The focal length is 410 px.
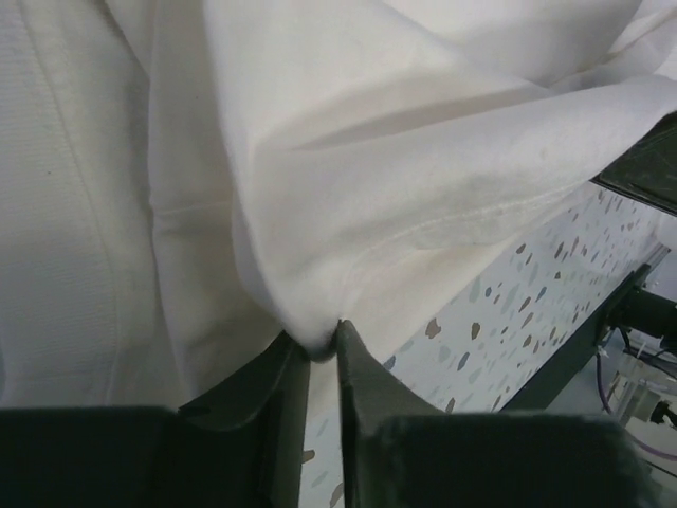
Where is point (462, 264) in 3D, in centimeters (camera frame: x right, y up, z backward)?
(5.7, -0.3, -19.9)

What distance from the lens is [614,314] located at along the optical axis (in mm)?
609

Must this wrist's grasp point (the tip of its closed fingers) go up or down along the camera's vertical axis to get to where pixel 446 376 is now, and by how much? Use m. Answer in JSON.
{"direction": "down", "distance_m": 0.060}

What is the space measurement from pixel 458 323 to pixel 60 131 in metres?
0.24

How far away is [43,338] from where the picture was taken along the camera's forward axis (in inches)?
4.02

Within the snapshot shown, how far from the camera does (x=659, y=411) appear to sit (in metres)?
1.34

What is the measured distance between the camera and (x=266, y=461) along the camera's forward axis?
6.3cm

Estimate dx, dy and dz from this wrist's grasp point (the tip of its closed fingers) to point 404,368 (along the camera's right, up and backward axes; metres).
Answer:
(0.043, -0.041, -0.095)

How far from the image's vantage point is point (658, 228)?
2.158 ft

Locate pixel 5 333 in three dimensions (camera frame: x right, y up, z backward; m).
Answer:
(-0.080, -0.018, -0.096)

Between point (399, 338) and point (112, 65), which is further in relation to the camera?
point (399, 338)

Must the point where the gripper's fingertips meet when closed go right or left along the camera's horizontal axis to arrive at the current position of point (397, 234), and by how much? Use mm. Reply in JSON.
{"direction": "right", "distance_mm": 27}

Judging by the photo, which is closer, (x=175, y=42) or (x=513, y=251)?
(x=175, y=42)

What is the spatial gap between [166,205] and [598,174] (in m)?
0.15

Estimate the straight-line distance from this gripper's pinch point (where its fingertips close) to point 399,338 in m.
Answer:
0.05

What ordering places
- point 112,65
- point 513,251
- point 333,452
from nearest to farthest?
point 112,65 → point 333,452 → point 513,251

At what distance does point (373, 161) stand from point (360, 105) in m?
0.03

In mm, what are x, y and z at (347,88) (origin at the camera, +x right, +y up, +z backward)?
(1, 54, -132)

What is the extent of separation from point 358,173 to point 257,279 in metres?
0.04

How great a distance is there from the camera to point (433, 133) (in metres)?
0.13

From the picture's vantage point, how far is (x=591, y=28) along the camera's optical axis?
0.707ft

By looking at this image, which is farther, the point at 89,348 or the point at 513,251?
the point at 513,251

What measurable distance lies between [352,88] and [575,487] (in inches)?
4.95

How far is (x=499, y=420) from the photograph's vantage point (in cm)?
3.3

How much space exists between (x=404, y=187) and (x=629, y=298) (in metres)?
0.67

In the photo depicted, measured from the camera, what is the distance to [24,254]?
0.303 ft

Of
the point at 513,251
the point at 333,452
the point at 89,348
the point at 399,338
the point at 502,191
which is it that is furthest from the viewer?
the point at 513,251
